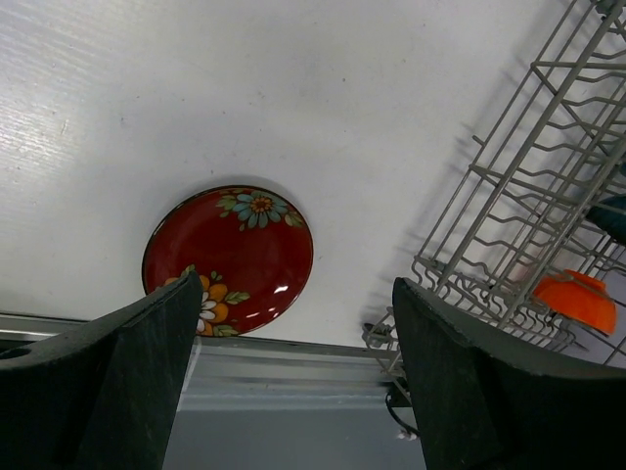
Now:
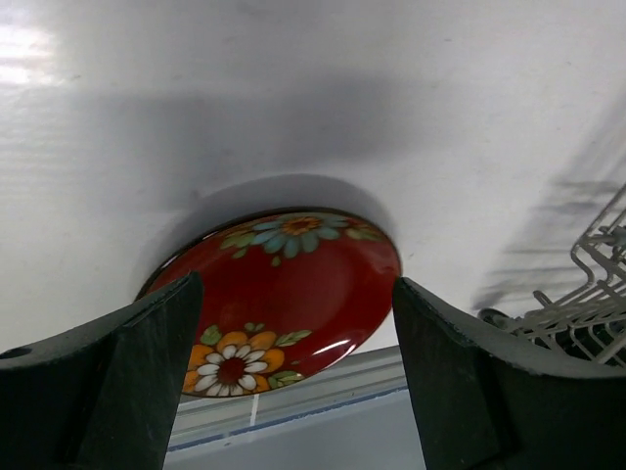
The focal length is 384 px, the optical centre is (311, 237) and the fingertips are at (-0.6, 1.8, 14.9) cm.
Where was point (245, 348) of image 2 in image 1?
[206, 294]
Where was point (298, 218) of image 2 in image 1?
[262, 198]
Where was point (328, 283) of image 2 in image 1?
[267, 257]
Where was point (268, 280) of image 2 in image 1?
[234, 241]
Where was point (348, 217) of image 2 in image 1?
[288, 205]
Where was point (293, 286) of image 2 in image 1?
[246, 251]
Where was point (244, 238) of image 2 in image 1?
[230, 203]
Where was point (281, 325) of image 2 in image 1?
[232, 282]
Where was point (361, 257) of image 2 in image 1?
[290, 241]
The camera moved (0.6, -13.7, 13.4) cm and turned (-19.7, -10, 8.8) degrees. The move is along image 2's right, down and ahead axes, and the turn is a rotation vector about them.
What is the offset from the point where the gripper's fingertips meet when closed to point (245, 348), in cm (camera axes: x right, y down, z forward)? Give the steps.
In image 1: (206, 294)
Lens distortion: small
With the camera's turn undone = (206, 294) rotated by (19.7, 10, -8.8) degrees = (275, 171)
Shift in y = 171 − 348 = -177 px
Pixels from centre = 171 − 237 = -66 px
Depth = (focal length × move down − pixels from centre × move ahead) / shift = (384 × (-13.7) − (-66) × 13.4) / (-177) = (-5260.8 − (-884.4)) / (-177) = -4376.4 / (-177) = 24.7 cm
Right of the camera = (x − centre x) × depth / focal length = (245 − 311) × 24.7 / 384 = -4.2 cm
Down from the camera = (y − centre y) × depth / focal length = (348 − 237) × 24.7 / 384 = 7.1 cm
From the fingertips = (right, down, depth) − fingertips = (-4.2, 7.1, 24.7) − (-0.6, 1.8, 14.9) = (-3.6, 5.3, 9.8) cm
Between the fingers? no
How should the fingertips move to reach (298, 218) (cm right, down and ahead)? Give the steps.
In image 1: (262, 198)
Lens distortion: small
With the camera's turn undone = (262, 198) rotated by (19.7, 10, -8.8) degrees = (311, 59)
Shift in y = 59 − 218 = -159 px
Pixels from centre = 59 − 237 = -178 px
Depth = (focal length × move down − pixels from centre × move ahead) / shift = (384 × (-13.7) − (-178) × 13.4) / (-159) = (-5260.8 − (-2385.2)) / (-159) = -2875.6 / (-159) = 18.1 cm
Right of the camera = (x − centre x) × depth / focal length = (298 − 311) × 18.1 / 384 = -0.6 cm
Down from the camera = (y − centre y) × depth / focal length = (218 − 237) × 18.1 / 384 = -0.9 cm
From the fingertips = (right, down, depth) − fingertips = (-0.6, -0.9, 18.1) − (-0.6, 1.8, 14.9) = (0.0, -2.7, 3.2) cm
Between the fingers? no
